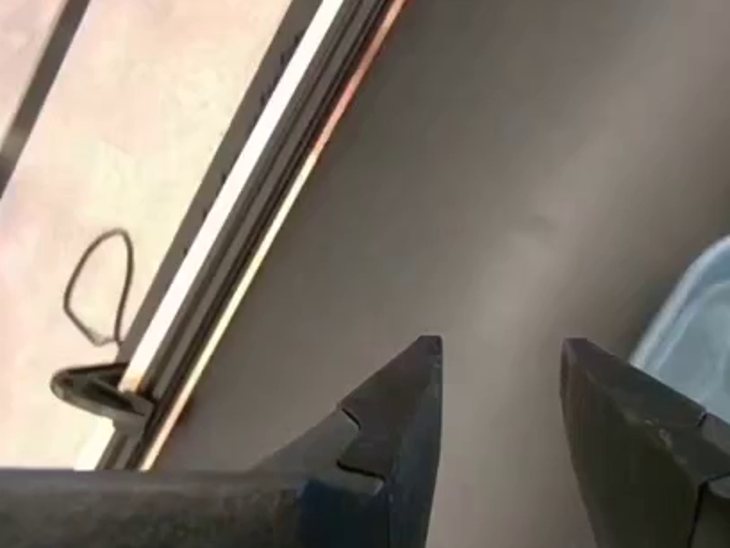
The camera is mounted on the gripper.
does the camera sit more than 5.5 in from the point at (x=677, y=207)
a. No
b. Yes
b. Yes
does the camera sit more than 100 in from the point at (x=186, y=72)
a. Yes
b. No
b. No
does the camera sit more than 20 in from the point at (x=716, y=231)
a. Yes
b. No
b. No
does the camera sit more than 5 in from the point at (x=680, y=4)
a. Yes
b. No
a. Yes
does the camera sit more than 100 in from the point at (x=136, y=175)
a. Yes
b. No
b. No
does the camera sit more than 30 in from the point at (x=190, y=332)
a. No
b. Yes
a. No
